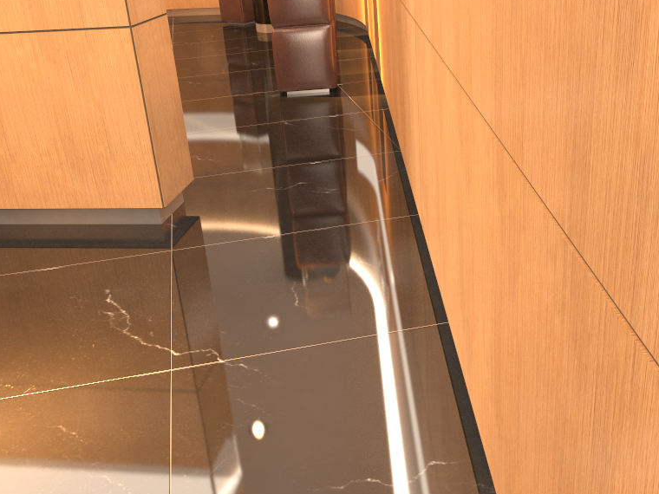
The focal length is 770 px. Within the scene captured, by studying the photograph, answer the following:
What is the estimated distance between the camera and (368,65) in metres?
6.94

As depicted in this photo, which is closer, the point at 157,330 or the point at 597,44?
the point at 597,44

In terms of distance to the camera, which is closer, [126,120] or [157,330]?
[157,330]

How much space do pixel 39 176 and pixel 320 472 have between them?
2.35 meters

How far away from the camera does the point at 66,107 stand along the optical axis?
11.5 ft

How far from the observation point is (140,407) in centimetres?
235

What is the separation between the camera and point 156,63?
11.6ft

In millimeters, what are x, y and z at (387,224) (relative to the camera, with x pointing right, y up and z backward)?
(265, 105, -3517)

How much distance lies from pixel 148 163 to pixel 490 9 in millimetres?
2432

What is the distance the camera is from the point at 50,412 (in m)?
2.37

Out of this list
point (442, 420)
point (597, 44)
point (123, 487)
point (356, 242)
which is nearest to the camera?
point (597, 44)

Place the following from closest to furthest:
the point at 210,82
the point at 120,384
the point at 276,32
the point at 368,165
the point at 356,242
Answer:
1. the point at 120,384
2. the point at 356,242
3. the point at 368,165
4. the point at 276,32
5. the point at 210,82

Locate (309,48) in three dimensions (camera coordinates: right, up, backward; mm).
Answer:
(-148, 1513, -5889)

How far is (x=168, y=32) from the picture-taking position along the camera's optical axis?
12.1ft

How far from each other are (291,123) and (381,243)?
218cm

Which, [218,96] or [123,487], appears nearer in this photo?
[123,487]

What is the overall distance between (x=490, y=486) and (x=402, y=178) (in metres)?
2.37

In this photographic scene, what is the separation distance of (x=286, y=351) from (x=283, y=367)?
3.8 inches

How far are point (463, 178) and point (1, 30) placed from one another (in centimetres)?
246

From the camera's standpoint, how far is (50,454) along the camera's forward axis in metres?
2.19

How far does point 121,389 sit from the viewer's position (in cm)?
245

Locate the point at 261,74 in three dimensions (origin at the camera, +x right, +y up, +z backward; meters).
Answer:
(-0.61, 1.54, -6.91)

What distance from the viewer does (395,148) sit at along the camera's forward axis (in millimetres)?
4571
